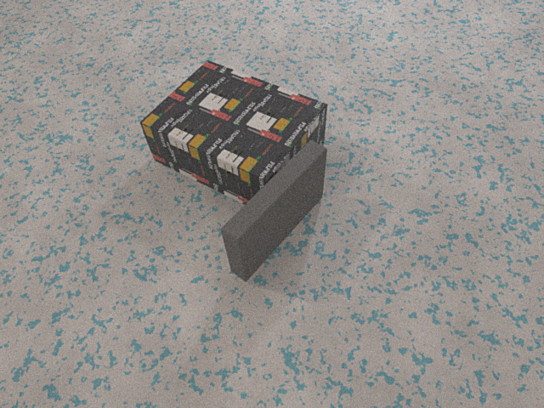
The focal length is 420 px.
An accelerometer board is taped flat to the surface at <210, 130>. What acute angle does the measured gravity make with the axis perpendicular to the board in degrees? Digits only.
0
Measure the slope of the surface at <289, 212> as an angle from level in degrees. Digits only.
90
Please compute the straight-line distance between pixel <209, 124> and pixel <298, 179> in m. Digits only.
0.11
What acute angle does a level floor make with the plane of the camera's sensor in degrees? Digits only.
36
